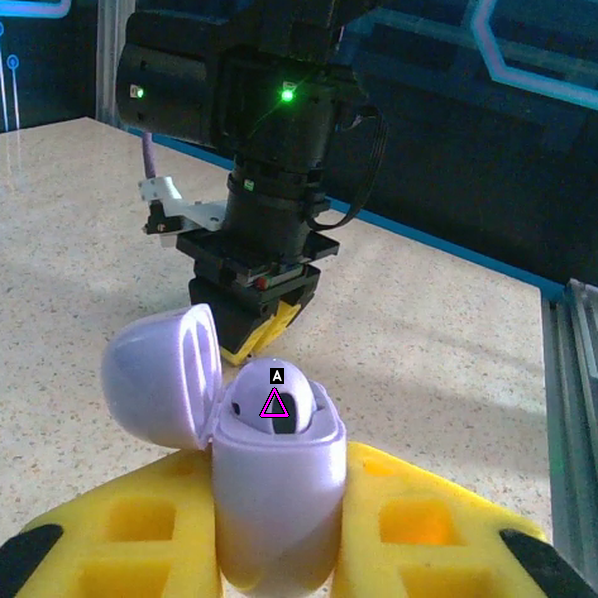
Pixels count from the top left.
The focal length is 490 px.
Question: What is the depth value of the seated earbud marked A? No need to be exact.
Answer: About 7 centimeters

